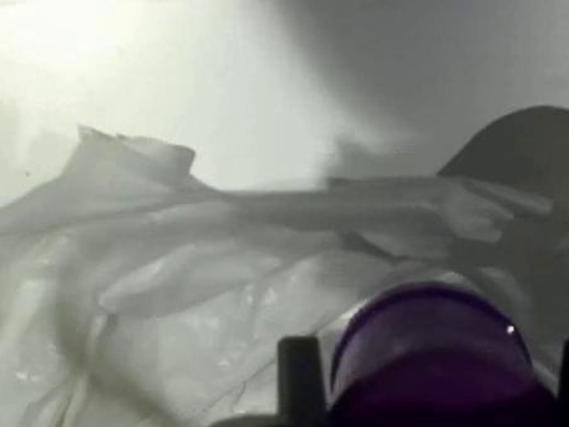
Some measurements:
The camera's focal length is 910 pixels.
- Tell me the distance between the camera and point [42, 168]. (in centimetres) No need to be exact.
= 28
- From the camera's point of view, is point [350, 151] more than 20 cm away? Reply YES or NO.
= YES
- How far off is point [105, 50] from whoever took this picture? (in centimetres) No need to be exact.
= 28
- What's the range from the camera to point [407, 127]? (in centimetres) No need to be exact.
= 29
- Work out how far point [285, 117] is from point [407, 127]. (in centimetres) No need to be exact.
= 4
- Checking: how far is point [285, 117] from my camera right now? (in centimetres) No need to be exact.
= 28
